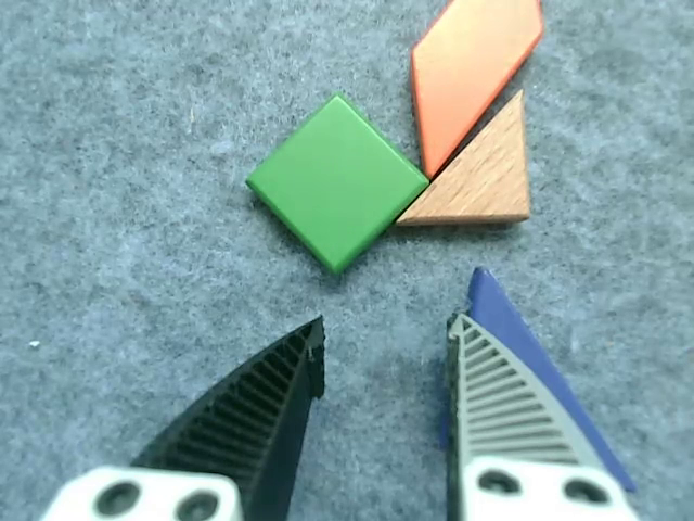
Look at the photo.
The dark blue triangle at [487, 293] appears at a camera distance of 12.1 cm.
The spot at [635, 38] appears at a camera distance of 13.8 cm.
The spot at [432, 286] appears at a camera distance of 13.4 cm.
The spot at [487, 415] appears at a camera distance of 8.9 cm.
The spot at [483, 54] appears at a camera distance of 12.9 cm.
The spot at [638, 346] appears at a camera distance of 13.1 cm.
